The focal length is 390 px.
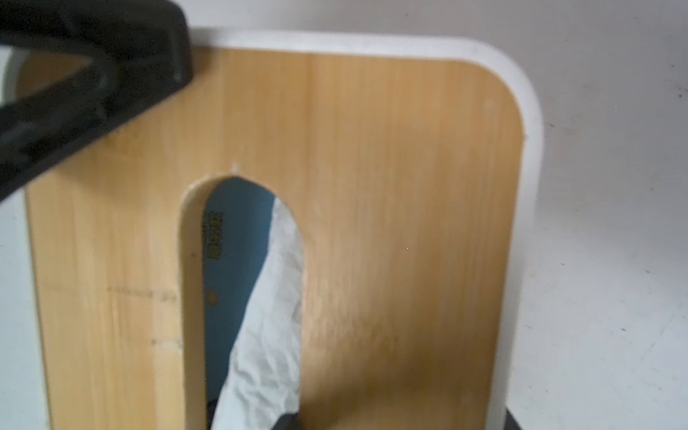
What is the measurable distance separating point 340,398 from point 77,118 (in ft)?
0.228

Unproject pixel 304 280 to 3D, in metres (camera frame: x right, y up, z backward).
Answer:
(-0.007, -0.012, -0.081)

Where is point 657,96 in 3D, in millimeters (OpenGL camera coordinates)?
(131, 46, -148)

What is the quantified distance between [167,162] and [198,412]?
5.7cm

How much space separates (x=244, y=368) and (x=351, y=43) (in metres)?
0.082

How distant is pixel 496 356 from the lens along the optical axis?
0.231 ft

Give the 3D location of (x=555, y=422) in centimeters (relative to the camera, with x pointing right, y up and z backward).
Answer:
(9.8, -8.9, -16.9)

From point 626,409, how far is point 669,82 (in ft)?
0.438

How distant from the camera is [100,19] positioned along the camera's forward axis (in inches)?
2.63

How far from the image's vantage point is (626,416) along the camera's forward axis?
0.161 m

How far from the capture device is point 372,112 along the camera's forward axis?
0.236 ft

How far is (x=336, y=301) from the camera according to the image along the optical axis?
3.10 inches

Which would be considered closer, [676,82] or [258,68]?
[258,68]

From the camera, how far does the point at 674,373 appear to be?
0.155 m

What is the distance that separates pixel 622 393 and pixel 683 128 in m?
0.110

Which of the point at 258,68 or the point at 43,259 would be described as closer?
the point at 258,68

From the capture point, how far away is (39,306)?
10.7 centimetres

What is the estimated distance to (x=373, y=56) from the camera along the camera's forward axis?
0.071 meters

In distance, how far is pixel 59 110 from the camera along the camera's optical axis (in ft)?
0.234

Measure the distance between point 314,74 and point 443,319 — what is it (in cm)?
5.0

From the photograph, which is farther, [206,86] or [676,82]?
[676,82]

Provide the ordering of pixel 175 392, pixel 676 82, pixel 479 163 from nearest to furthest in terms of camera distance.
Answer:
pixel 479 163 → pixel 175 392 → pixel 676 82

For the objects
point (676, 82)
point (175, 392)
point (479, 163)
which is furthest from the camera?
point (676, 82)
